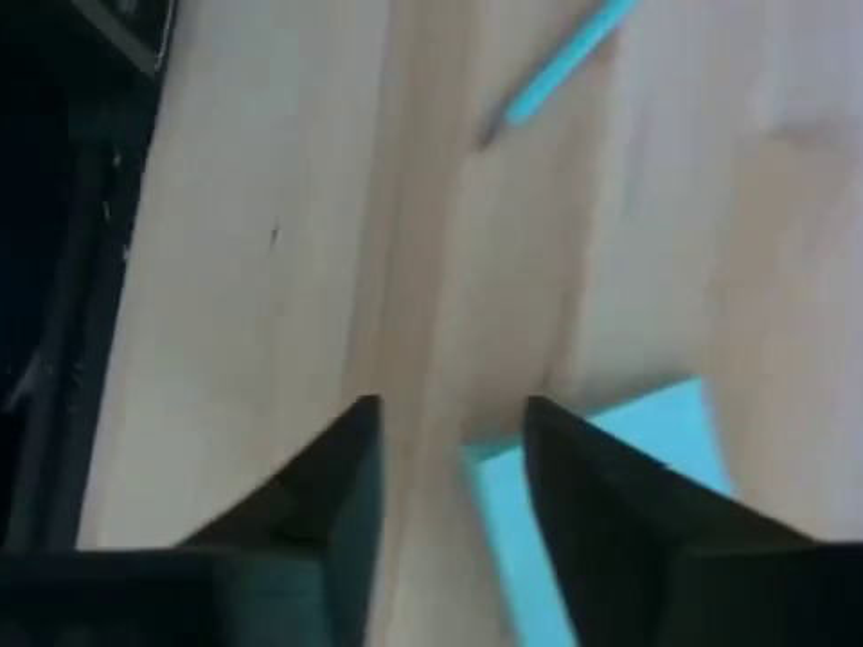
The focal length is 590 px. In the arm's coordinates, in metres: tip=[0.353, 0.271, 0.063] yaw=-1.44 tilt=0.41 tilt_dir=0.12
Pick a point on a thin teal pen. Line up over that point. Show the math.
Thin teal pen: pixel (560, 63)
Spot straight below the gripper: (444, 391)
Offset right in the image ≈ 0.037 m
Offset up in the image ≈ 0.103 m
Image right, in the arm's axes = (cos(yaw), sin(yaw)) = (cos(-1.44), sin(-1.44)) = (0.130, -0.991)
Image up, in the arm's axes = (-sin(yaw), cos(yaw)) = (0.991, 0.130)
Move = offset right * image right + offset up * image up = 0.037 * (0.130, -0.991) + 0.103 * (0.991, 0.130) = (0.107, -0.023) m
New position = tip + move = (0.353, 0.271) + (0.107, -0.023) = (0.460, 0.248) m
Distance to move = sqrt(0.107^2 + (-0.023)^2) = 0.109 m
Lined up to begin with (within 0.02 m)? 0.109 >= 0.02, so no
